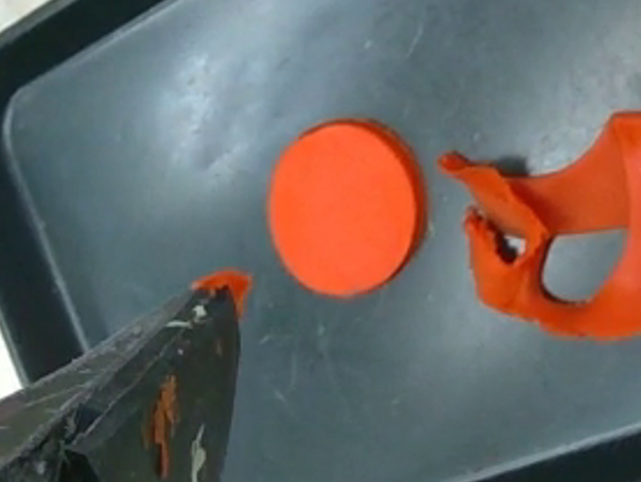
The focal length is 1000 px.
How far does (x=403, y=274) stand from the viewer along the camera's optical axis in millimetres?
365

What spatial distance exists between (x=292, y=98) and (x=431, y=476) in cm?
14.8

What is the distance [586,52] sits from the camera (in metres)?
0.318

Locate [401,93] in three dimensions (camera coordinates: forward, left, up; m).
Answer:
(0.354, -0.030, 0.052)

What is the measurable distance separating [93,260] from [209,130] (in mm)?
81

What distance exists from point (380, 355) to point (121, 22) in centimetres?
16.6

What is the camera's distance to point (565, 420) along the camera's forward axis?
0.343 metres

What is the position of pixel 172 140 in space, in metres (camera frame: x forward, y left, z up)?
(0.406, 0.057, 0.040)

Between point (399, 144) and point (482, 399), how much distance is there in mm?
96

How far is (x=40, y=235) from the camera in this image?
0.447m

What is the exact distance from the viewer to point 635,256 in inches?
12.37

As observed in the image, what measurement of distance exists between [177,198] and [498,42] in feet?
0.486

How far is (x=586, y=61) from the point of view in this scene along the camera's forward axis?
1.047ft

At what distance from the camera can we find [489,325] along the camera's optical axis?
35.2 cm

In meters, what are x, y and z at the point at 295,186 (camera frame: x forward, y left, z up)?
(0.378, 0.008, 0.021)

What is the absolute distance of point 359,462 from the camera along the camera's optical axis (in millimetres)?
387

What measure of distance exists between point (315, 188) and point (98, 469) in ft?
0.907

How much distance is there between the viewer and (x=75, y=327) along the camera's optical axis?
0.446 metres
